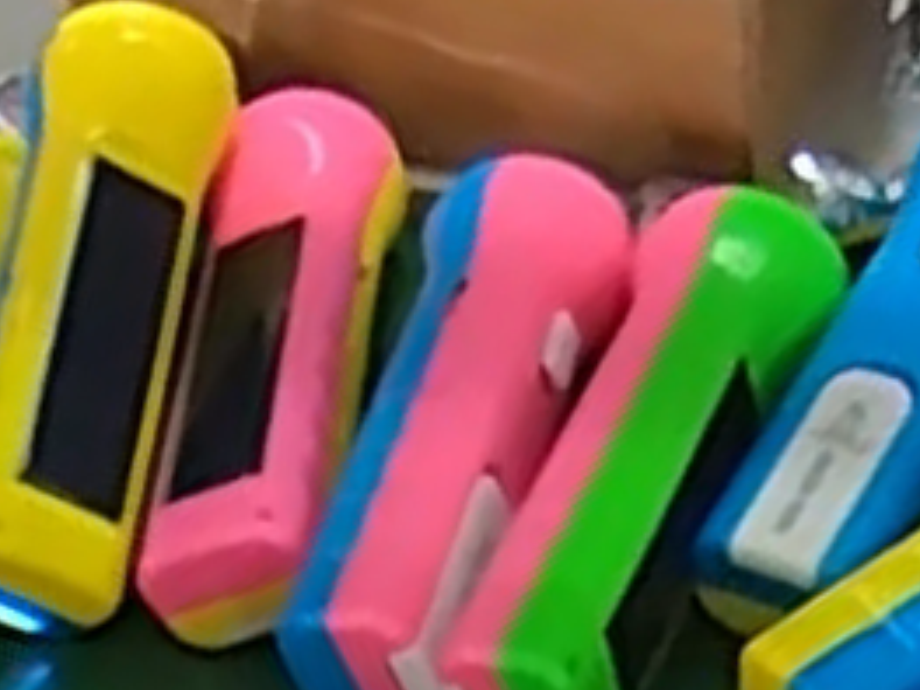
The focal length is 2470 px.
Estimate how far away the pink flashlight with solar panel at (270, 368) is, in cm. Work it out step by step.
Opposite edges: (333, 90), (207, 650)
Actual size ≈ 13.8 cm
Apparent size = √((333 - 207)² + (650 - 90)²) = 574 px
Distance = focal length · actual size / apparent size = 2470 · 13.8 / 574 = 59.4 cm
